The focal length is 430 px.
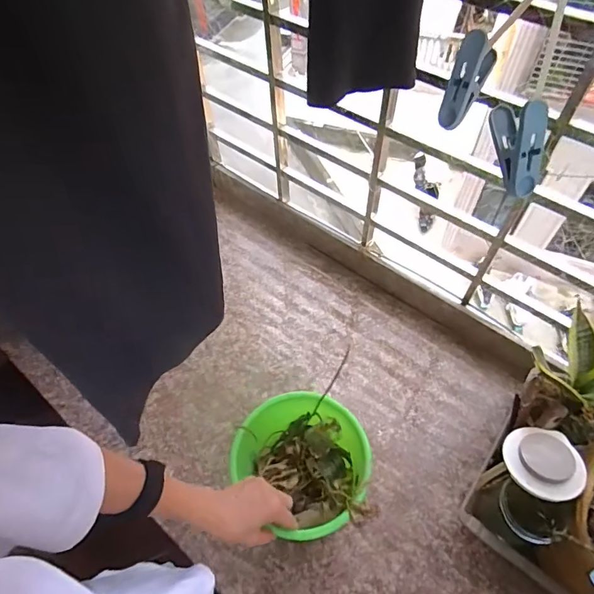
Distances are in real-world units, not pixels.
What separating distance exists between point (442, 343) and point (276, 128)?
1.984 ft

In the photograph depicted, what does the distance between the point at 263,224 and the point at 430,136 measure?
1.589 feet

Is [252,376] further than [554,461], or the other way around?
[252,376]

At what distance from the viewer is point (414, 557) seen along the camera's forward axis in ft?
2.385

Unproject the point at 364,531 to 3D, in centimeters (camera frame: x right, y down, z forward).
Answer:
(11.7, 41.0, 75.2)

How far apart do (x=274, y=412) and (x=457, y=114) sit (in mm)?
553

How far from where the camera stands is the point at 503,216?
28.59 inches

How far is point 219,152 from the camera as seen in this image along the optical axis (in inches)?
44.46

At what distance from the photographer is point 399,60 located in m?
0.443

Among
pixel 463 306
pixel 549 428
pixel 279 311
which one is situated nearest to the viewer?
pixel 549 428

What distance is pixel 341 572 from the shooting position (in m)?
0.720

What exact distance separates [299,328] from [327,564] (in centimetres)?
46.3

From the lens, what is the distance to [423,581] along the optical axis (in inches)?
27.91

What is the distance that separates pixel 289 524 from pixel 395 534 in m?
0.288

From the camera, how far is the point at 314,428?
2.336 ft

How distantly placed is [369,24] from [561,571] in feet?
2.507

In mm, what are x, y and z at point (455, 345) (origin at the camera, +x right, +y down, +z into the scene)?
(354, 107, 956)

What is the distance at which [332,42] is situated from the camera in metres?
0.426

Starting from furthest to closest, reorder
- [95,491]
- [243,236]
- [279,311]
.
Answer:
1. [243,236]
2. [279,311]
3. [95,491]

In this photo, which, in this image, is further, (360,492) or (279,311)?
(279,311)

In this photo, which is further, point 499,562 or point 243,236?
point 243,236

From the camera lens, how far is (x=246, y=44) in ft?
2.958

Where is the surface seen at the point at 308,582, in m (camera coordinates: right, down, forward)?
(0.019, 0.475, 0.713)
